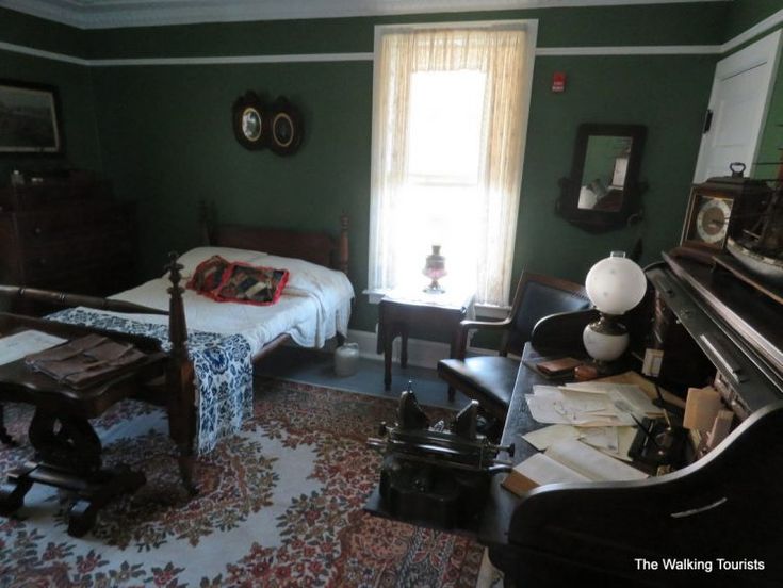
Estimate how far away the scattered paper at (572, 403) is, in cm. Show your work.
Endpoints: (525, 402), (628, 412)
Physical span ≈ 33.2 cm
Span in the image = √((628 - 525)² + (412 - 402)²) = 103 px
Focal length ≈ 470 px
Distance from the camera = focal length × physical span / span in the image = 470 × 33.2 / 103 = 151.5 cm
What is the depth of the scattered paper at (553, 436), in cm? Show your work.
Endpoints: (528, 444), (576, 428)
Physical span ≈ 14.4 cm
Span in the image = √((576 - 528)² + (444 - 428)²) = 51 px
Distance from the camera = focal length × physical span / span in the image = 470 × 14.4 / 51 = 132.7 cm
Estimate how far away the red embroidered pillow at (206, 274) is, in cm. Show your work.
Endpoints: (220, 255), (197, 293)
Physical span ≈ 31.4 cm
Span in the image = √((220 - 197)² + (293 - 255)²) = 44 px
Distance from the camera = focal length × physical span / span in the image = 470 × 31.4 / 44 = 335.4 cm
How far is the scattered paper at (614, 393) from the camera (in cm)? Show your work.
Endpoints: (568, 384), (660, 415)
Physical span ≈ 33.0 cm
Span in the image = √((660 - 568)² + (415 - 384)²) = 97 px
Distance from the camera = focal length × physical span / span in the image = 470 × 33.0 / 97 = 159.9 cm
